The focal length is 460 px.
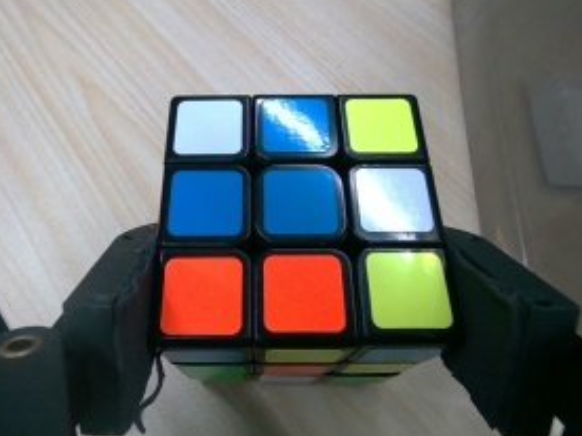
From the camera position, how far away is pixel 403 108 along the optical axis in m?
0.10

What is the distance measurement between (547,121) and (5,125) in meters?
0.21

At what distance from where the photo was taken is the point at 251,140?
0.10 meters

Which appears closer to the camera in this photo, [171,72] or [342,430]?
[342,430]

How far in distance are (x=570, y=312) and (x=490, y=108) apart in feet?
0.45

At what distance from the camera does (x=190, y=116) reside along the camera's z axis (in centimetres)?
9.9

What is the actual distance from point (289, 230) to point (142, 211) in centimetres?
8.6

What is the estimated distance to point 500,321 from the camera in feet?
0.24

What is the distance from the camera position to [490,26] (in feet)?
0.67

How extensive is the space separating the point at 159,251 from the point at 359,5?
167 millimetres

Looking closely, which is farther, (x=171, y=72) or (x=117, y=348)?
(x=171, y=72)

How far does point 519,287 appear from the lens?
2.90 inches

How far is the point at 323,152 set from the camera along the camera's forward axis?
0.10m

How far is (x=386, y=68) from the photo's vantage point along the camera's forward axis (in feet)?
0.63

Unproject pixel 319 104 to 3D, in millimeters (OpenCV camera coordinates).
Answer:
(6, -25, 103)

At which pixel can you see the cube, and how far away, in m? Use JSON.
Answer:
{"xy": [304, 230], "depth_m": 0.089}

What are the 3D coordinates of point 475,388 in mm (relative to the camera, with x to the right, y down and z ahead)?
(31, 29, 81)

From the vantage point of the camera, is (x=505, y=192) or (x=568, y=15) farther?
(x=568, y=15)

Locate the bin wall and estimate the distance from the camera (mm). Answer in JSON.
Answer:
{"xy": [578, 131], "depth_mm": 183}
